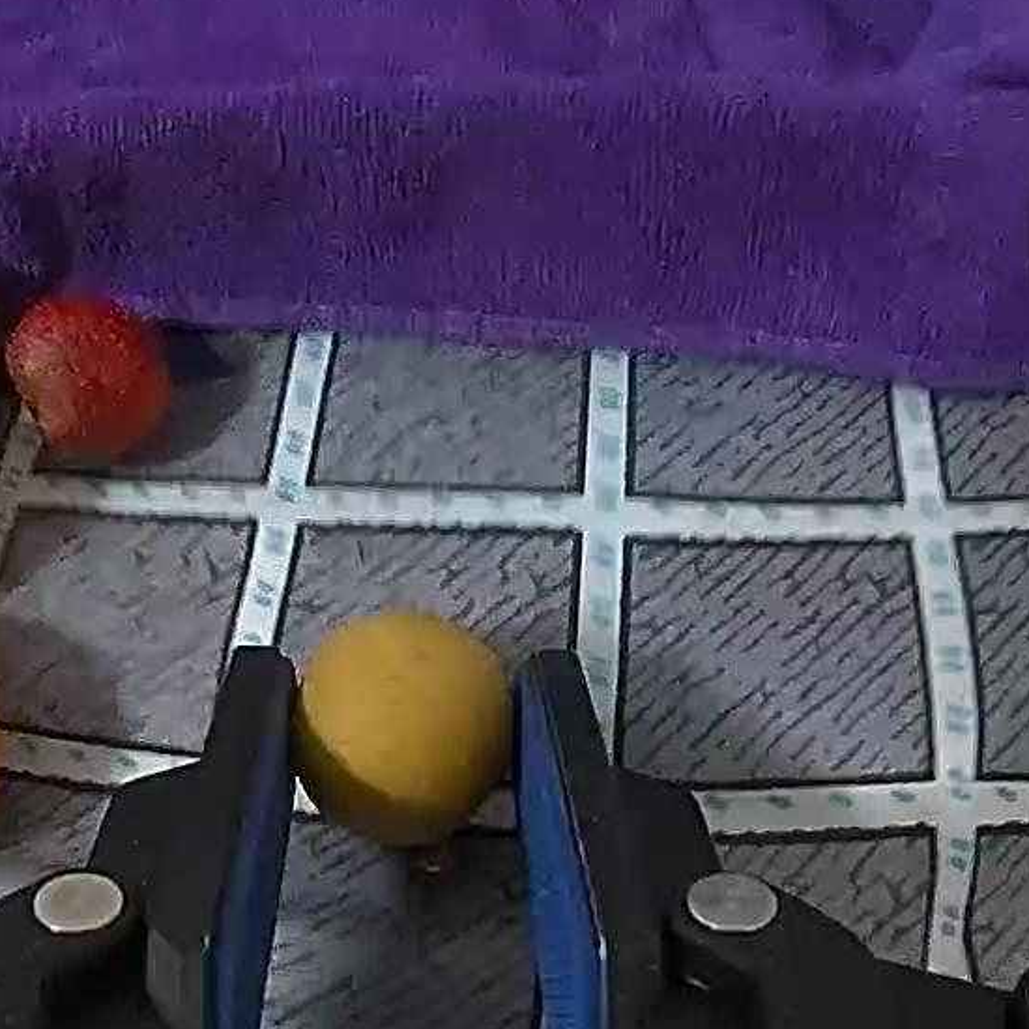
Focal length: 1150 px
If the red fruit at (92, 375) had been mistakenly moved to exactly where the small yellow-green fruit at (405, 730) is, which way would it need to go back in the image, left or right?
Left.

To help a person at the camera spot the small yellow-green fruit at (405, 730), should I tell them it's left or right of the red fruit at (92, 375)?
Right.

